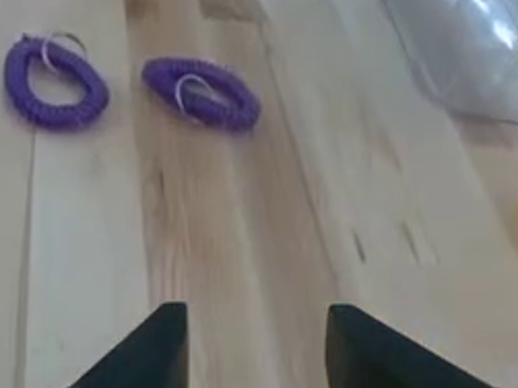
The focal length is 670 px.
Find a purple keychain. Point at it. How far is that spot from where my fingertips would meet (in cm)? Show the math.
Where the fingertips would meet: pixel (257, 327), depth ≈ 10.9 cm
Purple keychain: pixel (166, 73), depth ≈ 32.5 cm
Forward = object depth - fingertip depth = 32.5 - 10.9 = 21.6 cm
Right of the fingertips ≈ -2.3 cm
Down from the fingertips ≈ -8.6 cm
Straight-line distance = √(forward² + right² + down²) = √(21.6² + (-2.3)² + (-8.6)²) = 23.4 cm
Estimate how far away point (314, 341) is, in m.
0.255
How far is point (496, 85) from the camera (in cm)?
39.2
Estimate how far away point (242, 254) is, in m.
0.273
